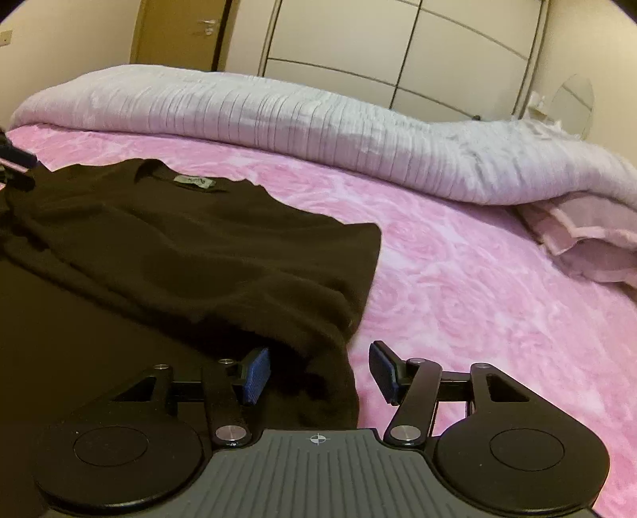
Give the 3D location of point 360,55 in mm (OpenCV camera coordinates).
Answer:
(263, -1514, 1597)

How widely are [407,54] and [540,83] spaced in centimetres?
91.6

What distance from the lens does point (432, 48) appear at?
1401 millimetres

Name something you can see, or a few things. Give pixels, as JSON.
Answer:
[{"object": "rolled pale duvet", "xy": [319, 124]}, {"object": "pillows", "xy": [589, 239]}, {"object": "wooden door", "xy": [178, 31]}, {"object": "pink bedspread", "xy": [477, 287]}]

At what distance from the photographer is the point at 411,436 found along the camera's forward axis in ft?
0.197

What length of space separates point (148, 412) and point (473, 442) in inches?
3.15

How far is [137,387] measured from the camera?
7.7cm

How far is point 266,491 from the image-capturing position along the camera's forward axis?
4.4 cm

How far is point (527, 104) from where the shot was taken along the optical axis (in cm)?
132.1

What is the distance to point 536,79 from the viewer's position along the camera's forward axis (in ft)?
3.909

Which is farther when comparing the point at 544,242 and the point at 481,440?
the point at 544,242

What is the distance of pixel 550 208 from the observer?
0.446m

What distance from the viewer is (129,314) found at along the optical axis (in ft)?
0.501

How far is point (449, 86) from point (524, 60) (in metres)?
0.589

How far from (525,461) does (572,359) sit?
0.877 feet

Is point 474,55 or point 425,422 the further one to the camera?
point 474,55

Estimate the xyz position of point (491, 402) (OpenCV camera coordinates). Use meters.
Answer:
(0.047, 0.034, 0.068)

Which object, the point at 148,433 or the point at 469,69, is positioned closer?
the point at 148,433
